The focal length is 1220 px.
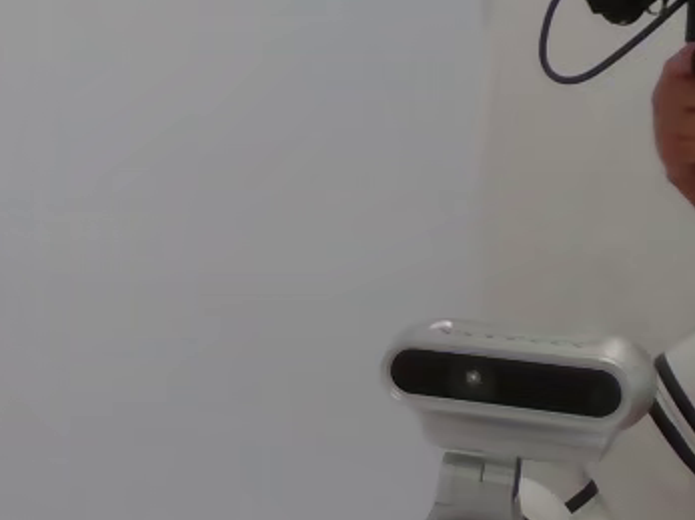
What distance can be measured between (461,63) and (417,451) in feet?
0.86

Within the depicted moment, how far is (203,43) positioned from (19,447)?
1.028ft

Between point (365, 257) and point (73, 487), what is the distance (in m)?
0.26

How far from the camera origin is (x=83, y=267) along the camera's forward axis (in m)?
0.86

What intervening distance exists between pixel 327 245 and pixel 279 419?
123 mm

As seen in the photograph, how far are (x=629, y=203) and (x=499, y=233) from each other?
194 mm

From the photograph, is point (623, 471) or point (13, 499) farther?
point (623, 471)

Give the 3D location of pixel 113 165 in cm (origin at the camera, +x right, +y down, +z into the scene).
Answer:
(-16.6, -6.8, 86.3)

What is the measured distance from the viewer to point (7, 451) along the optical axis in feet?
2.80

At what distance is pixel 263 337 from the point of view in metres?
0.83

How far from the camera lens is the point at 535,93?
1863 mm

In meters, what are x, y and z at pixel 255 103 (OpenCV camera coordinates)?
(-0.064, -0.110, 0.851)

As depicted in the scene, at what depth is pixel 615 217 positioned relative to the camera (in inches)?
71.87

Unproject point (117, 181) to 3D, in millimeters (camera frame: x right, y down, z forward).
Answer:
(-163, -56, 861)

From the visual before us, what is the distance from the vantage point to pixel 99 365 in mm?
848

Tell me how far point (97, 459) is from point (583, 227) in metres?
1.14

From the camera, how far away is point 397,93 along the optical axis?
83.6 cm

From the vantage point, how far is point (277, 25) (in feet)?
2.80

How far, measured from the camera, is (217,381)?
0.83 m

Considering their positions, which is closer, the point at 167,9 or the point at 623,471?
the point at 167,9
